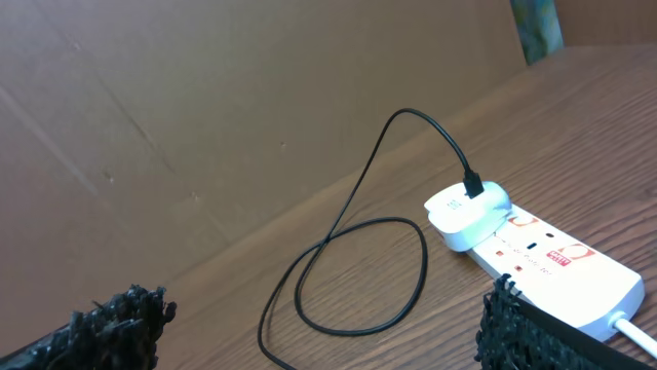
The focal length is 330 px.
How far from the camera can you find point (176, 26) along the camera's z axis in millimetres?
528

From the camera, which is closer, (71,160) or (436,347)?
(436,347)

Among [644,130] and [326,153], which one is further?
[326,153]

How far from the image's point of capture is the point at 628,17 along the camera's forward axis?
0.49 m

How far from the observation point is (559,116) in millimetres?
444

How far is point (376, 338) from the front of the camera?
309 mm

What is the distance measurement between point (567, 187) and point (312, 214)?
371 millimetres

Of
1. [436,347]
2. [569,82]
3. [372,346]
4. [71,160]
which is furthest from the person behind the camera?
[71,160]

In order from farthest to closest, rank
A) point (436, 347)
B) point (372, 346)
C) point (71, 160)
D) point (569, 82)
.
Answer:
point (71, 160)
point (569, 82)
point (372, 346)
point (436, 347)

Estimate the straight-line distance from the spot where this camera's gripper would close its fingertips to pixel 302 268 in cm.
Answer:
38.1

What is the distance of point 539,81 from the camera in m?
0.55

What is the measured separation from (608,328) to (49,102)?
74.7 centimetres

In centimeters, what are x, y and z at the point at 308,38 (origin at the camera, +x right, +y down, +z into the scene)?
(-2.9, -24.4, 56.1)

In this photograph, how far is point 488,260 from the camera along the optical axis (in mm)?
284

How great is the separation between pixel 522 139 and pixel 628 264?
9.37 inches

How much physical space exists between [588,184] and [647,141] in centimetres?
7.8

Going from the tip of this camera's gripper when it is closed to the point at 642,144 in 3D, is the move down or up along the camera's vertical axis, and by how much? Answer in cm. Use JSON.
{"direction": "up", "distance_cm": 7.4}

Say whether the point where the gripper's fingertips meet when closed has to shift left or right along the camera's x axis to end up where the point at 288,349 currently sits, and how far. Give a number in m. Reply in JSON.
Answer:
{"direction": "left", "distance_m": 0.039}

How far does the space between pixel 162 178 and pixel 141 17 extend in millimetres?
265

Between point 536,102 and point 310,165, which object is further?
point 310,165

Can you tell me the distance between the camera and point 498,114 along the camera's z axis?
1.756 feet

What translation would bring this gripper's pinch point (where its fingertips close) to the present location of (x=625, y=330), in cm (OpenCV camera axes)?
(18.4, 5.5, 10.8)

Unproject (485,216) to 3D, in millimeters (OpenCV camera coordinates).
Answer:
(141, 29, 293)

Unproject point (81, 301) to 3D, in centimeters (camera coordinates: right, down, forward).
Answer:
(-49.2, 23.8, 66.5)

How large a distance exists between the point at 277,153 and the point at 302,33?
0.695 ft

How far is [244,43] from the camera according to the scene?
0.55 meters

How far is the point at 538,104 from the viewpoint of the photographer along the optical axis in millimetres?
497
